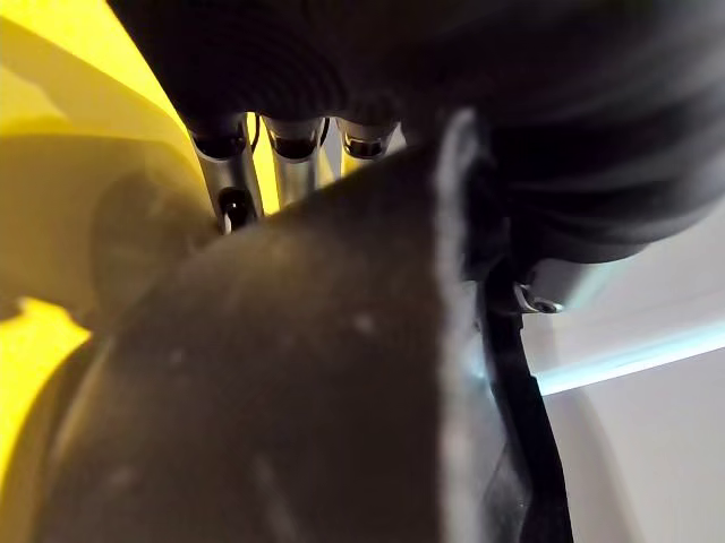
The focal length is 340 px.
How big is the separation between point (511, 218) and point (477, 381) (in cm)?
3.8

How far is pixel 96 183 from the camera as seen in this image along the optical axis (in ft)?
0.410

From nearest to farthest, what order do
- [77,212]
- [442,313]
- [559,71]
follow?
[559,71] < [442,313] < [77,212]

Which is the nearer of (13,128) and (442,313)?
(442,313)

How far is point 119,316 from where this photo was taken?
0.289 feet

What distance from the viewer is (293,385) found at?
6.1 centimetres

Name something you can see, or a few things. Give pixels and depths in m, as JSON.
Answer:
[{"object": "housing", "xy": [295, 384], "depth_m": 0.061}]

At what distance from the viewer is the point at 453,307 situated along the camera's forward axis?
67 mm

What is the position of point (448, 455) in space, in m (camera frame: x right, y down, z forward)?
(0.013, 0.028, 0.057)

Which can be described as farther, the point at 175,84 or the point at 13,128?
the point at 13,128

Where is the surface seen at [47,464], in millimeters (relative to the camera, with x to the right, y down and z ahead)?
(-72, 40, 76)

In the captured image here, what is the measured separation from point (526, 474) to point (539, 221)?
2.50 inches

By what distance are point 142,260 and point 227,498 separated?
74mm

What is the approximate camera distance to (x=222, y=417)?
0.062 meters

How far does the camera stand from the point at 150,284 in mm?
95

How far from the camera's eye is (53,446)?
7.7cm

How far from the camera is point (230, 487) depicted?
0.055 metres

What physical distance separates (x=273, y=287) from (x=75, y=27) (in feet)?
0.425
